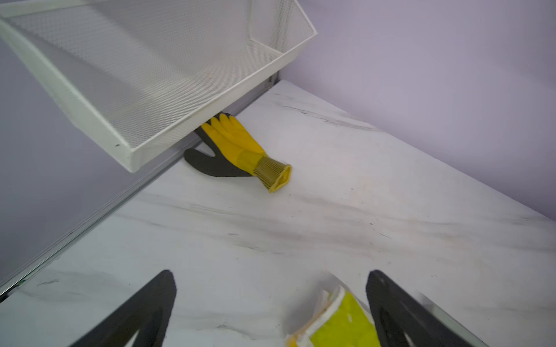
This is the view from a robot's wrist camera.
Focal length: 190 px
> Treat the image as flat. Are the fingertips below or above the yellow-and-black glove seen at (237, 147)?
below
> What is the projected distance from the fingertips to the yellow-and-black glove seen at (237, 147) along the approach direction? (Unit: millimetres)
about 292 millimetres
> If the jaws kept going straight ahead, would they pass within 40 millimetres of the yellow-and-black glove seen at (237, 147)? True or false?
false
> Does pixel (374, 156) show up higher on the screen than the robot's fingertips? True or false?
true
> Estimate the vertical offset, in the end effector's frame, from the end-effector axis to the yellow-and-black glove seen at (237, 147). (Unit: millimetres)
down by 43 millimetres
